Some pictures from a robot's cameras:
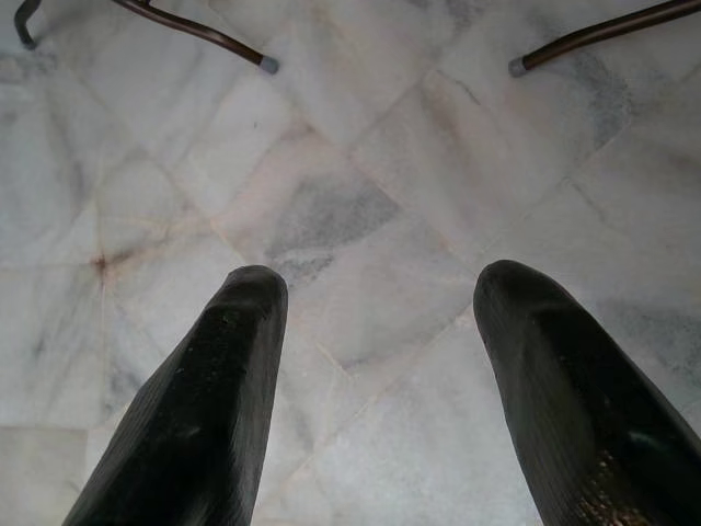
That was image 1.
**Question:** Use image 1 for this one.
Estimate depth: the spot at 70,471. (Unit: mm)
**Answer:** 831 millimetres

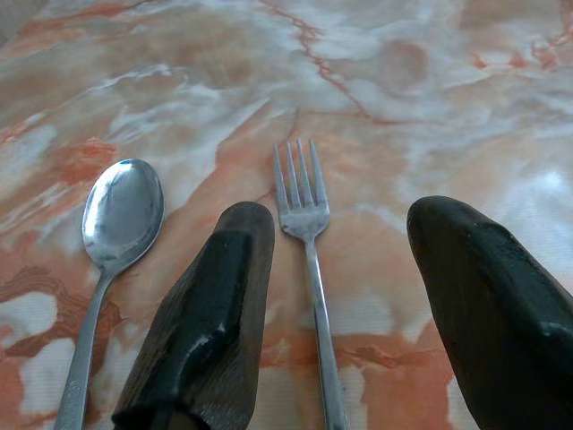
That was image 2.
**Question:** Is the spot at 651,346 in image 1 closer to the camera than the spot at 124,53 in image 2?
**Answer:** No

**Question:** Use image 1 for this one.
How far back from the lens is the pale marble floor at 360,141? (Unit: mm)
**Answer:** 739 millimetres

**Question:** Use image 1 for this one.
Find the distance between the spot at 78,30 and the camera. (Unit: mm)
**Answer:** 955 millimetres

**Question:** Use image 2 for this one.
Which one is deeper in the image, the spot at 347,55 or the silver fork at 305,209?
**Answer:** The spot at 347,55

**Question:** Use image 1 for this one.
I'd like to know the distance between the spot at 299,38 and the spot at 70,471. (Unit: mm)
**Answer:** 902 millimetres

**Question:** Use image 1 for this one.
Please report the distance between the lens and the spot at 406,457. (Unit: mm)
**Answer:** 655 millimetres

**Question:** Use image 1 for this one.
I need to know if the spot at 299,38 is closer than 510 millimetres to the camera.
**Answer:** No

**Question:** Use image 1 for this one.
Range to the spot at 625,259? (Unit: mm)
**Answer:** 612 millimetres

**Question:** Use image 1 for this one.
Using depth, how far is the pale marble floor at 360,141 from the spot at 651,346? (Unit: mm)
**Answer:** 516 millimetres

